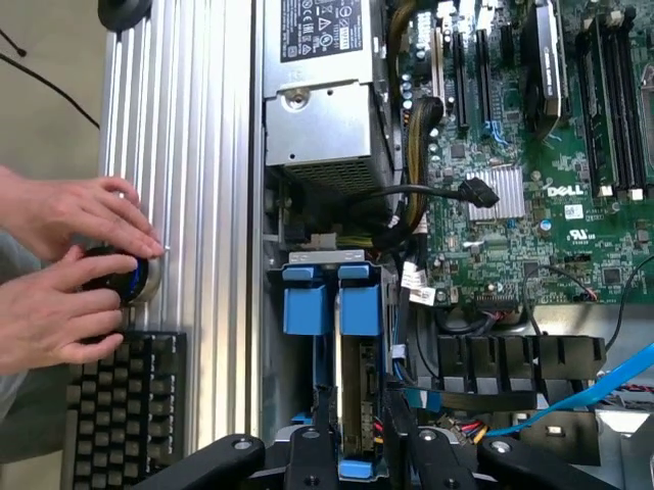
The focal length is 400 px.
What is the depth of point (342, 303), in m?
0.227
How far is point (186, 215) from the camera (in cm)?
44.6
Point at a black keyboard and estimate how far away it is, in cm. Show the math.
Pixel: (126, 397)
Edges: (69, 409), (183, 413)
Size in the image = √((183 - 69)² + (413 - 409)²) = 114 px
Real size ≈ 12.0 cm
Depth = focal length · real size / size in the image = 400 · 12.0 / 114 = 42.1 cm
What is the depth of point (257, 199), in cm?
23.2
